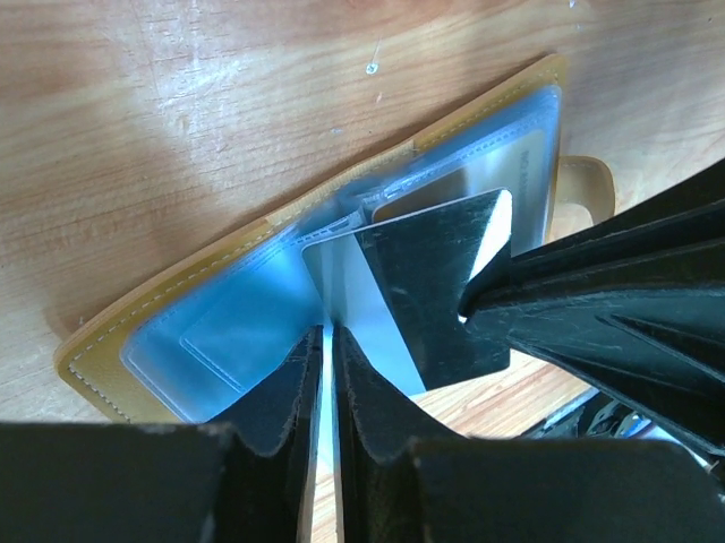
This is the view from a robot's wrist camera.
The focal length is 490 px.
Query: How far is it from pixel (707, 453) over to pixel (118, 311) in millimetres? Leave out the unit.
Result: 170
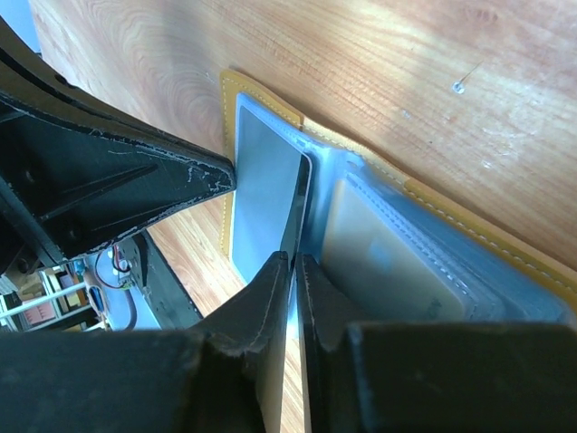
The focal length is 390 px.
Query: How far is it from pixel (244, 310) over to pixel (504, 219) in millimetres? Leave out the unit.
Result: 65
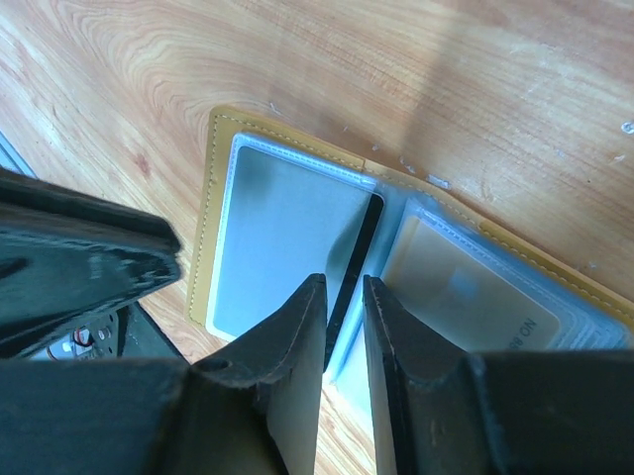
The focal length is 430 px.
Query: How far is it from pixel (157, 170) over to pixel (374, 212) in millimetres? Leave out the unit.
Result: 166
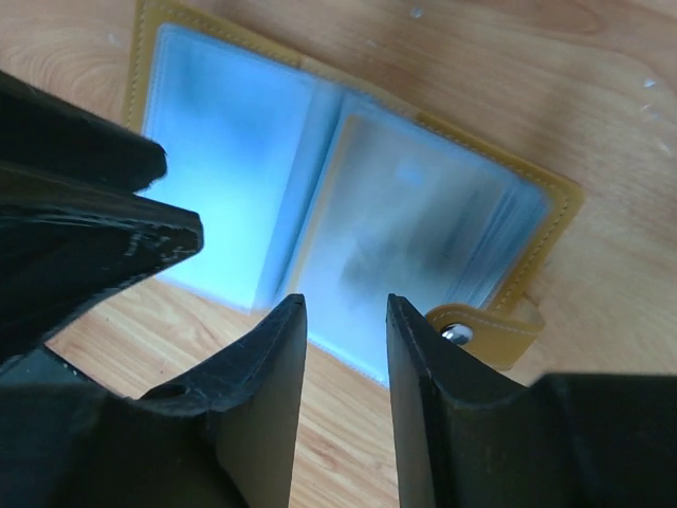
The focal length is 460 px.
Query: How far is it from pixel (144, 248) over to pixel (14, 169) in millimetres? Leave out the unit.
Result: 33
